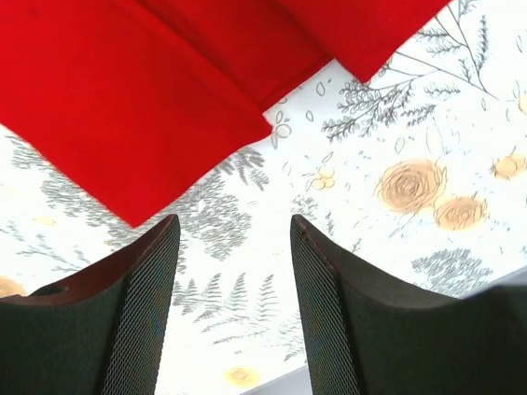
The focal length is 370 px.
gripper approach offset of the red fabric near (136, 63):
0.076 meters
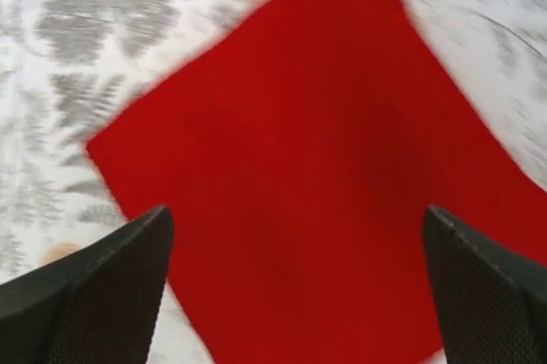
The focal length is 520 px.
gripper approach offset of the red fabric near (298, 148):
0.122 meters
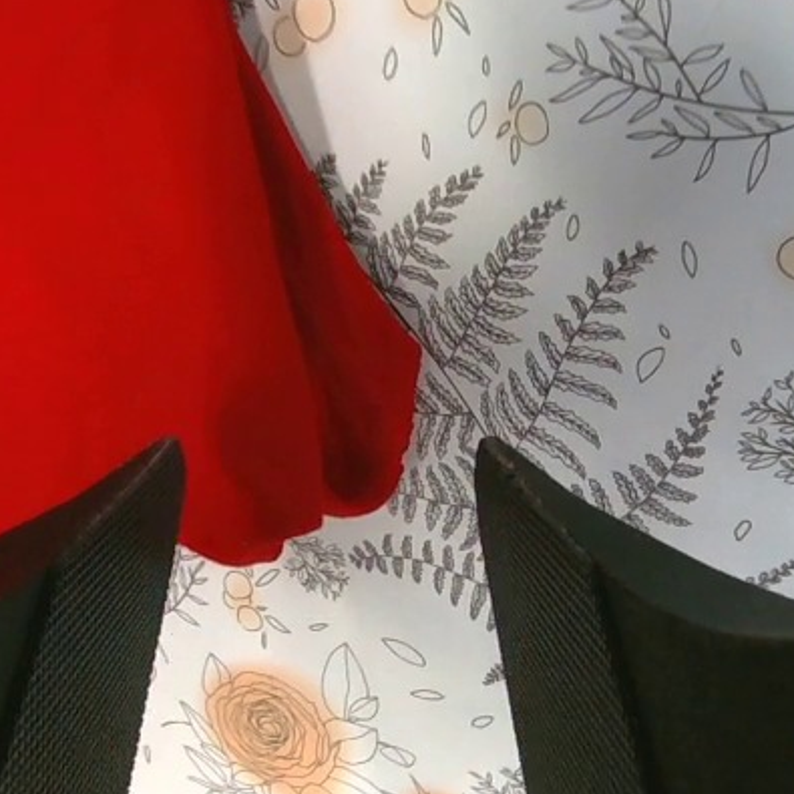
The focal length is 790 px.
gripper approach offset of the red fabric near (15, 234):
0.064 meters
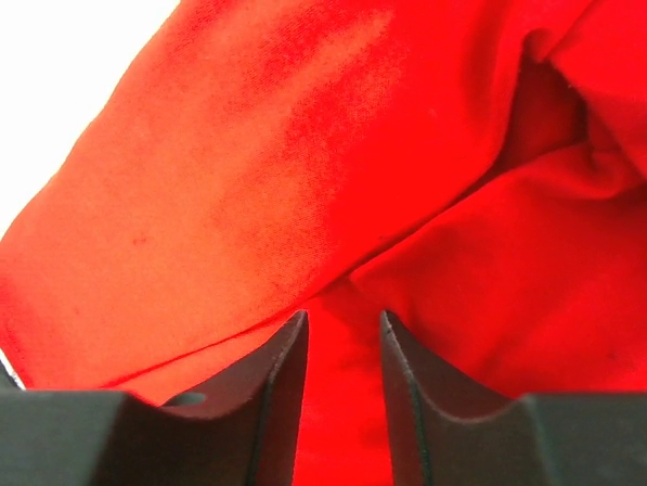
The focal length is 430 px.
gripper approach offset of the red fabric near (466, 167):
0.017 meters
